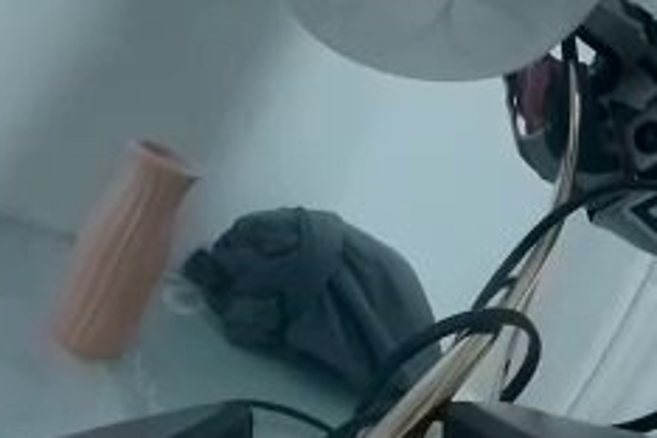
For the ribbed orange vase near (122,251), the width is 0.048 m.
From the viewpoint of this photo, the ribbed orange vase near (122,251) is 0.206 m away.
